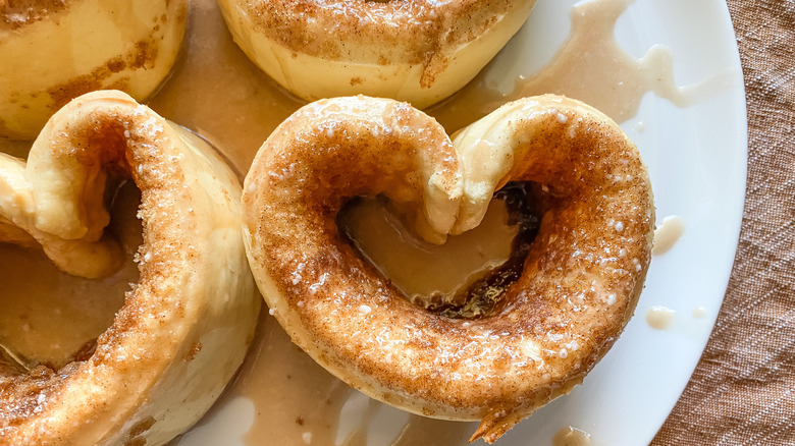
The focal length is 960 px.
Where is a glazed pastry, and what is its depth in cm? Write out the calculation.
Pixel: (444, 203)
Endpoints: (246, 227), (643, 270)
Apparent size = √((643 − 246)² + (270 − 227)²) = 399 px
Actual size ≈ 9.2 cm
Distance from the camera = focal length × actual size / apparent size = 960 × 9.2 / 399 = 22.1 cm
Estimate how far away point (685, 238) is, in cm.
25.7
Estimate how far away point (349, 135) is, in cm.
21.9
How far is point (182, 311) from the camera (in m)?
0.21
